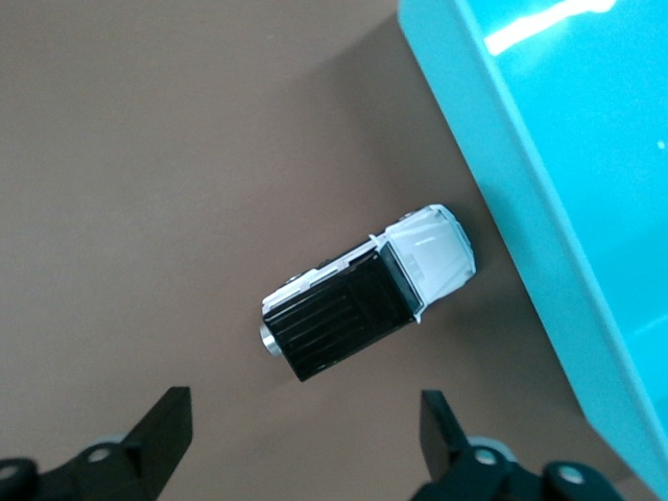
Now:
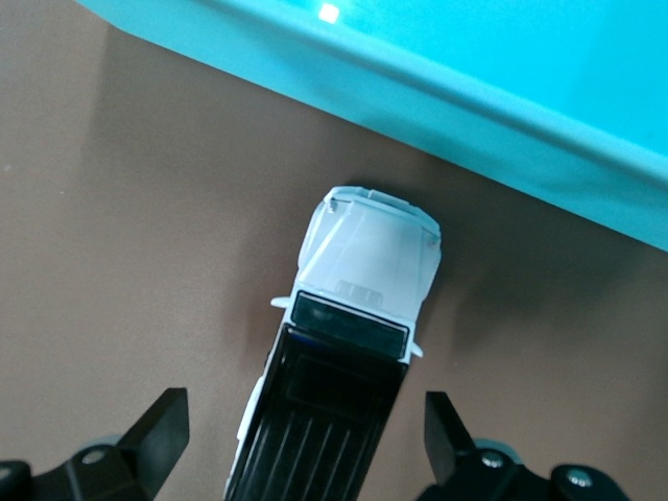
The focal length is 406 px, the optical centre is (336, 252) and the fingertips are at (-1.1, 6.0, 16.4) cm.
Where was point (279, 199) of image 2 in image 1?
[401, 185]
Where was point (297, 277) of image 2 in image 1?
[390, 234]
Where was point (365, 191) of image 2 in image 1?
[455, 220]
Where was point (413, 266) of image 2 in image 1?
[449, 276]
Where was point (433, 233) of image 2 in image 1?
[471, 270]
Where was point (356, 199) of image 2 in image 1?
[450, 221]
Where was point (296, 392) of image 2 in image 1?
[354, 288]
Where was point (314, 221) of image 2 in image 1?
[420, 214]
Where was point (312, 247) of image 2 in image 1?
[408, 226]
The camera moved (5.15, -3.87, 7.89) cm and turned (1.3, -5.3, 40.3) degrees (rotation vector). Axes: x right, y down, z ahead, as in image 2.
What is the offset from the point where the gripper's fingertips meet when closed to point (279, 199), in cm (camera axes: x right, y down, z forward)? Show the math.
In image 1: (401, 185)
Lens distortion: small
Corrected for the turn = (401, 185) rotated by (-1.3, 5.3, -40.3) degrees = (380, 154)
Shift in x = 380 - 279 = 101 px
Pixels from centre = 380 - 336 = 44 px
Depth = (focal length * move right - pixels from centre * move ahead) / shift = (406 * 5.15 - 44 * 7.89) / 101 = (2090.9 - 347.16) / 101 = 1743.74 / 101 = 17.3 cm
Right of the camera = (x - centre x) * depth / focal length = (279 - 336) * 17.3 / 406 = -2.4 cm
Down from the camera = (y - centre y) * depth / focal length = (199 - 252) * 17.3 / 406 = -2.3 cm
From the fingertips = (right, down, depth) - fingertips = (-2.4, -2.3, 17.3) - (-1.1, 6.0, 16.4) = (-1.3, -8.3, 0.9) cm
Between the fingers? no
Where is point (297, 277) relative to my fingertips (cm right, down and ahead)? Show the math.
In image 1: (390, 234)
Lens distortion: small
Corrected for the turn = (390, 234) rotated by (-1.3, 5.3, -40.3) degrees = (404, 198)
Shift in x = 404 - 297 = 107 px
Pixels from centre = 404 - 336 = 68 px
Depth = (focal length * move right - pixels from centre * move ahead) / shift = (406 * 5.15 - 68 * 7.89) / 107 = (2090.9 - 536.52) / 107 = 1554.38 / 107 = 14.5 cm
Right of the camera = (x - centre x) * depth / focal length = (297 - 336) * 14.5 / 406 = -1.4 cm
Down from the camera = (y - centre y) * depth / focal length = (277 - 252) * 14.5 / 406 = 0.9 cm
From the fingertips = (right, down, depth) - fingertips = (-1.4, 0.9, 14.5) - (-1.1, 6.0, 16.4) = (-0.3, -5.1, -1.9) cm
Between the fingers? no
